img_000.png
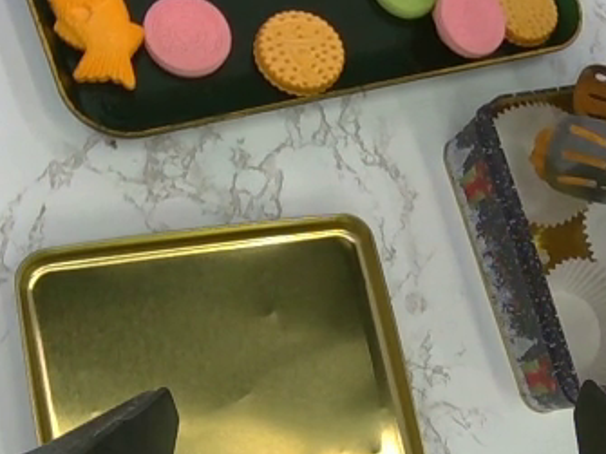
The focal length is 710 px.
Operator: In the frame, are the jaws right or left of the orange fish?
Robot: right
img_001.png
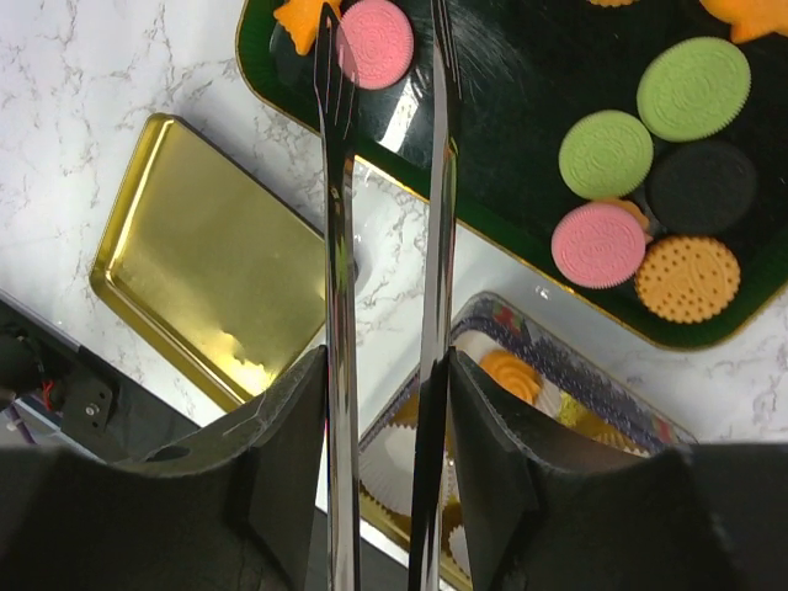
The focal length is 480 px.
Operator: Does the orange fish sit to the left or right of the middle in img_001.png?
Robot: right
